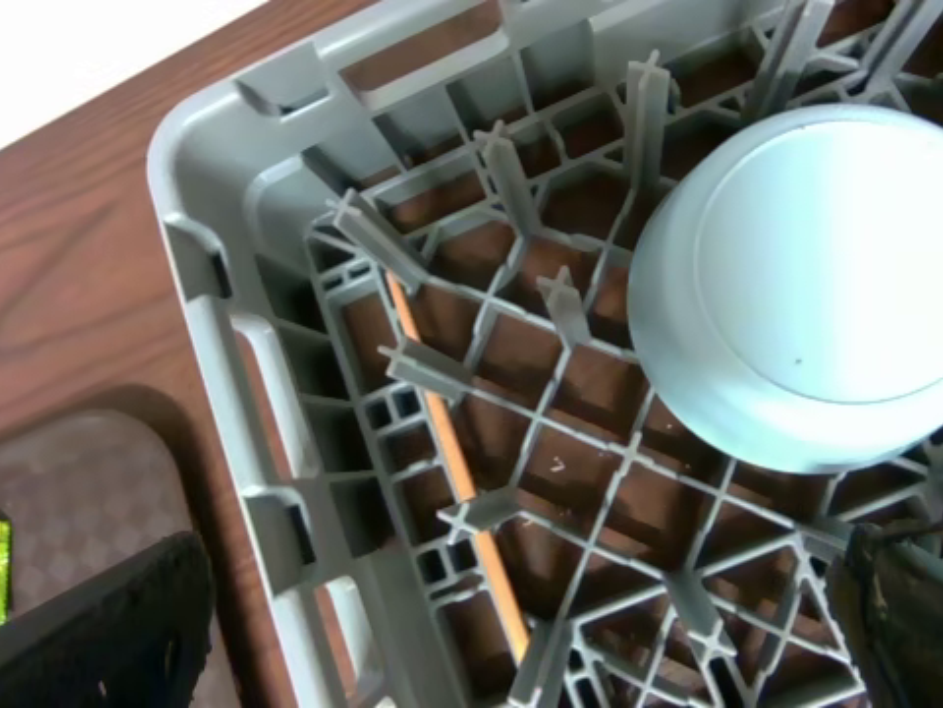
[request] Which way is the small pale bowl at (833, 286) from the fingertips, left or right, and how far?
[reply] 0.088 metres to the right
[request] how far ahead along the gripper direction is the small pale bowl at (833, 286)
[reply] 0.095 metres
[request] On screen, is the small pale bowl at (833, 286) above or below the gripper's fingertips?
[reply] above
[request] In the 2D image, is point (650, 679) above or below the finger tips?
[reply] below
